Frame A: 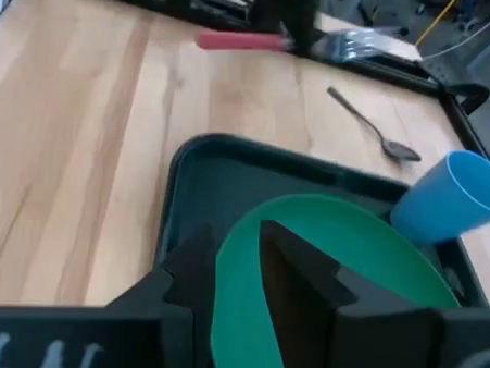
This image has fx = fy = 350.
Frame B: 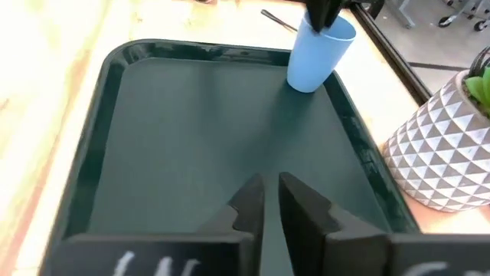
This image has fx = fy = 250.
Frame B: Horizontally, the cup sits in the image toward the right.
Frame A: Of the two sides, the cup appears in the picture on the right.
